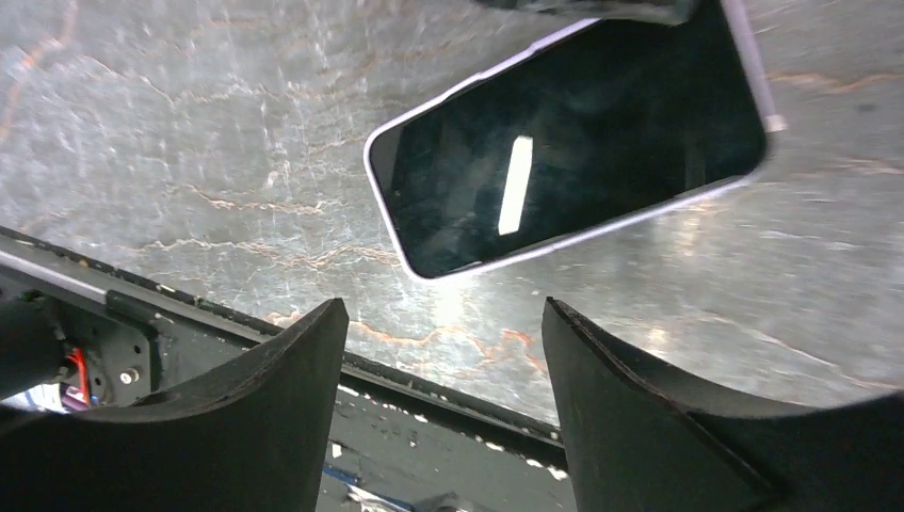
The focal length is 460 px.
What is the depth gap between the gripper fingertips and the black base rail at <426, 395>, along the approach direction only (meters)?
0.017 m
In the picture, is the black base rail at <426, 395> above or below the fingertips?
below
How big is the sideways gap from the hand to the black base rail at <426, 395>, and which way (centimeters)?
left: 1.0 cm
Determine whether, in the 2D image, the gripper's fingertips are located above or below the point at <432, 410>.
above
